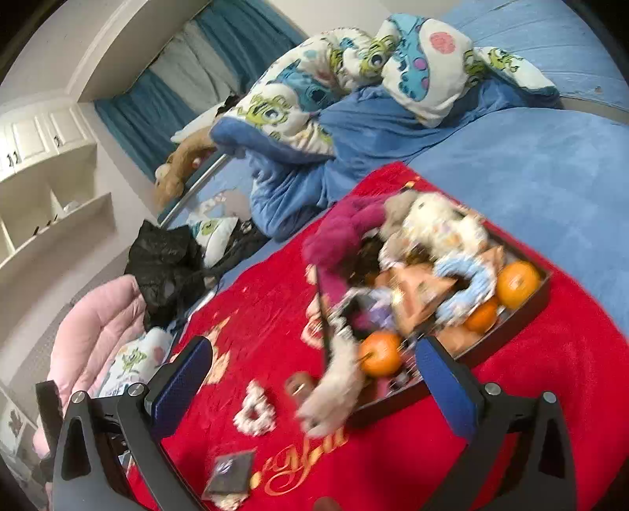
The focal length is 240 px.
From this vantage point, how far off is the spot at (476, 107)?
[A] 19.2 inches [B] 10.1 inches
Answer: [A]
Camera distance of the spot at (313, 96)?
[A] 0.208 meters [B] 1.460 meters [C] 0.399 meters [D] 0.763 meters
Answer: [D]
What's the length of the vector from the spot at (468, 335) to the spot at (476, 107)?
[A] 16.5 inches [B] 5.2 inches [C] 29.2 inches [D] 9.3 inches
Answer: [C]
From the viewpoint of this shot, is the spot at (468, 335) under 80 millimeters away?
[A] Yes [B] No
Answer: [B]
